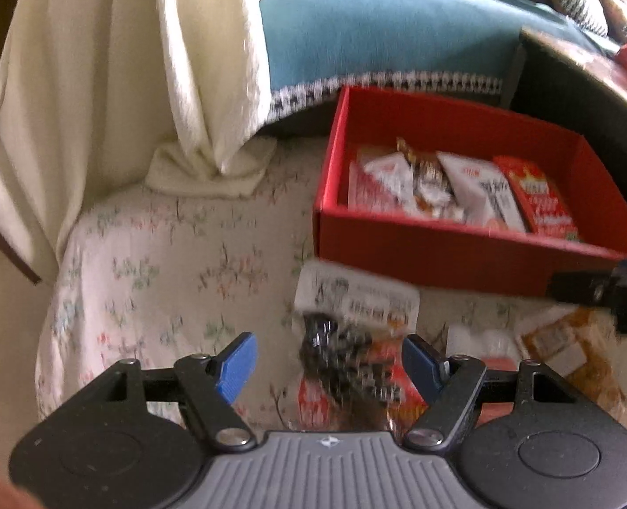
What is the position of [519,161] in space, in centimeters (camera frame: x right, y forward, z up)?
(21.8, 29.2, 10.1)

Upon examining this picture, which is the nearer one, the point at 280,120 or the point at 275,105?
the point at 275,105

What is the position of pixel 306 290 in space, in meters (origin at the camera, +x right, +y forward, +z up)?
(-0.005, 0.208, -0.023)

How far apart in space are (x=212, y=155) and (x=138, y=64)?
112 millimetres

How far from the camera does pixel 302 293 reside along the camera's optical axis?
208mm

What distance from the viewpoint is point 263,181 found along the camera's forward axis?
307 millimetres

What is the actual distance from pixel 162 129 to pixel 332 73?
17.3 cm

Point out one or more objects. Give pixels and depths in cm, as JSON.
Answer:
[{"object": "floral tablecloth", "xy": [158, 266], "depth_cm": 24.7}, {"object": "black-and-white printed snack packet", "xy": [352, 310], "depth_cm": 19.5}]

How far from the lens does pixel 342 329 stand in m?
0.189

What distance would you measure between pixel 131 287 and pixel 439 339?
0.776 feet

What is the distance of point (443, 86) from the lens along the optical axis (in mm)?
328

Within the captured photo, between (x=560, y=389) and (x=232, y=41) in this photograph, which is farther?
(x=232, y=41)

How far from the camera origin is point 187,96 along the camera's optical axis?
22.7 centimetres

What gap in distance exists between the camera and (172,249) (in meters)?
0.257

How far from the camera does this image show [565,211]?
0.253 m

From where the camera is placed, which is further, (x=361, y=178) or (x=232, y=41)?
(x=361, y=178)

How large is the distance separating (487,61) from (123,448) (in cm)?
47.2

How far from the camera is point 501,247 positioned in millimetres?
183
